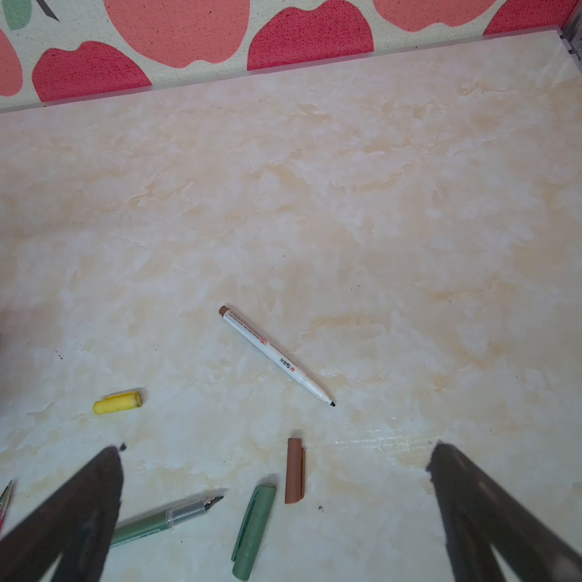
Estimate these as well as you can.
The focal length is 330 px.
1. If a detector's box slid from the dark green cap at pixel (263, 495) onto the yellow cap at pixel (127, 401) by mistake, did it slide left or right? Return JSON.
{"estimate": "left"}
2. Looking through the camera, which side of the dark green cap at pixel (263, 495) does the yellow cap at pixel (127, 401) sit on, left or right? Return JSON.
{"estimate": "left"}
